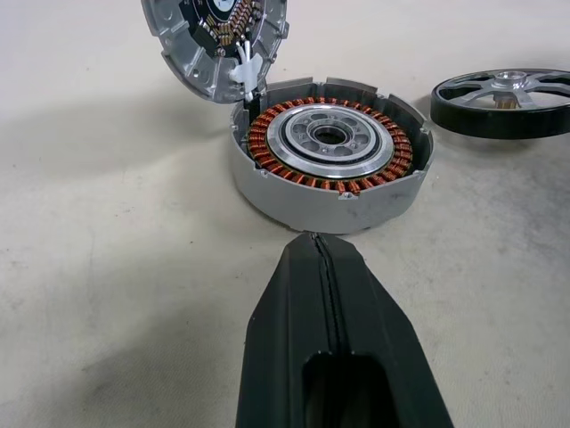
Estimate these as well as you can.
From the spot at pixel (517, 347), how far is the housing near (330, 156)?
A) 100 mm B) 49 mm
A
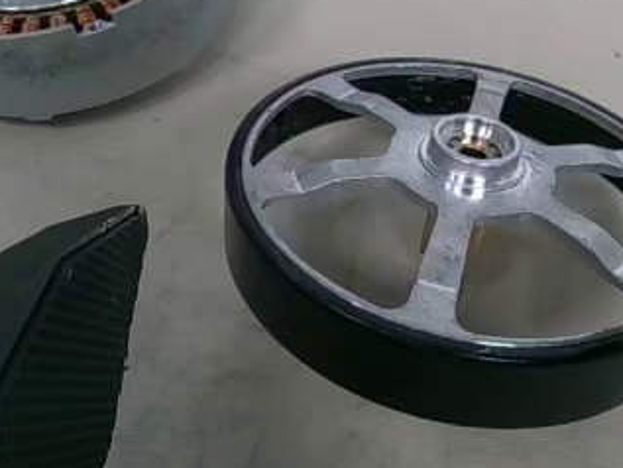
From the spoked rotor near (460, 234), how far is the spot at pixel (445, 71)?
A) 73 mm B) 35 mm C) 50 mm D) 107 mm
C
